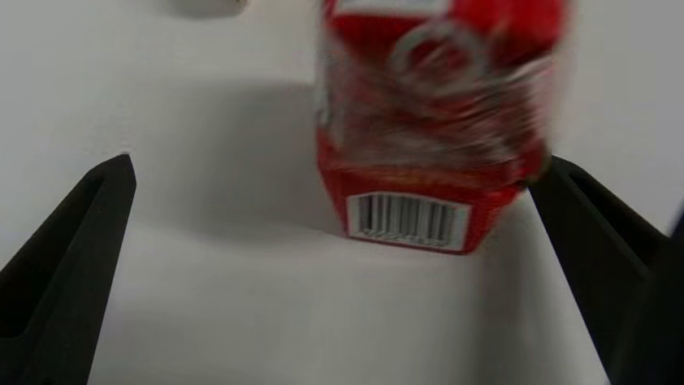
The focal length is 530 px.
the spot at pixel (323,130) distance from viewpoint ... 0.101 meters
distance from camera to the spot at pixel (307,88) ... 0.160 meters
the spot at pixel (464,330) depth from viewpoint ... 0.128 meters
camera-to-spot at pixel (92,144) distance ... 0.162 meters
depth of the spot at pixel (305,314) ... 0.133 meters
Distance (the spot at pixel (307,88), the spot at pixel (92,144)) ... 0.071 meters
